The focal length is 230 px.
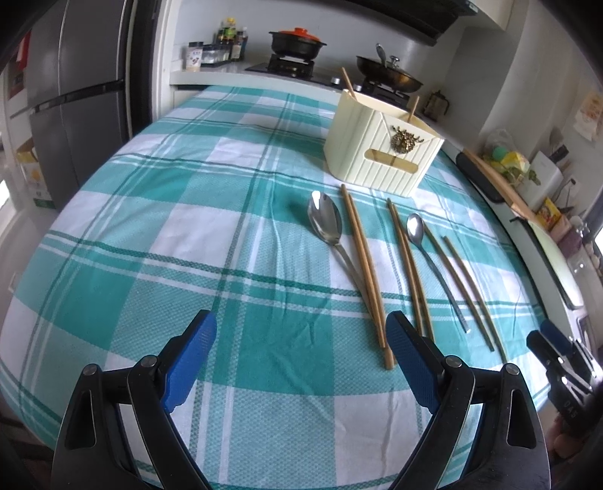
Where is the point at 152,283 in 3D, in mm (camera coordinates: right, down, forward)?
(-127, 29, 170)

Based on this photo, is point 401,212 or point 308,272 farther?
point 401,212

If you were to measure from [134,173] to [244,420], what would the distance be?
322mm

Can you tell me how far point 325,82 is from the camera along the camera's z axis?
0.690 metres

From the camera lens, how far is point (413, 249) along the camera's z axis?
0.287 metres

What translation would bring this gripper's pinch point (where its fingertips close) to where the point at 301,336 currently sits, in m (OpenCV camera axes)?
(0.002, 0.034, 0.046)

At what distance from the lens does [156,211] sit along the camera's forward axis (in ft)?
0.727

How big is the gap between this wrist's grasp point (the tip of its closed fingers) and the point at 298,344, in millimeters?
57

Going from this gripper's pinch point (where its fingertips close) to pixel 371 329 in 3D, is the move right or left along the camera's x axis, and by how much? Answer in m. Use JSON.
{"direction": "right", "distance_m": 0.065}

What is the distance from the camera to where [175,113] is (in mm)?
411

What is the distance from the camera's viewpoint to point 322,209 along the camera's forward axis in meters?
0.256

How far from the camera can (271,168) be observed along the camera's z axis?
32.2cm

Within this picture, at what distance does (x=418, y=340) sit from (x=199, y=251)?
192 millimetres

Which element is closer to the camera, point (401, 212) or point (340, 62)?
point (401, 212)

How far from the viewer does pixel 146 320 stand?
149 millimetres

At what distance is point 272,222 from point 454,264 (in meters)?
0.268

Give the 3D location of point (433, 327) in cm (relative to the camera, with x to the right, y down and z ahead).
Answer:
(14.3, 8.3, 21.0)

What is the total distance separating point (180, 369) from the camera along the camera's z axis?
0.231 ft

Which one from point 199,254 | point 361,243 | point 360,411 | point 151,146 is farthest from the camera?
point 151,146

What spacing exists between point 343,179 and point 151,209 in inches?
10.70

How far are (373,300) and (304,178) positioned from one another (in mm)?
201

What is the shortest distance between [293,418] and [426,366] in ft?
0.364

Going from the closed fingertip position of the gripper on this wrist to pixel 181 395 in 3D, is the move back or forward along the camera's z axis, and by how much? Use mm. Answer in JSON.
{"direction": "back", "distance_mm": 64}

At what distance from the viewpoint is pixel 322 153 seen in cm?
39.5

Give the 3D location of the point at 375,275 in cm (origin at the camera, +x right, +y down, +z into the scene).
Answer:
(7.9, 2.7, 23.0)

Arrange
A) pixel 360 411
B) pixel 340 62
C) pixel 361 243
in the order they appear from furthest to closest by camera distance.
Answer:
pixel 340 62, pixel 361 243, pixel 360 411

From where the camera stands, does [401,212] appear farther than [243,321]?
Yes
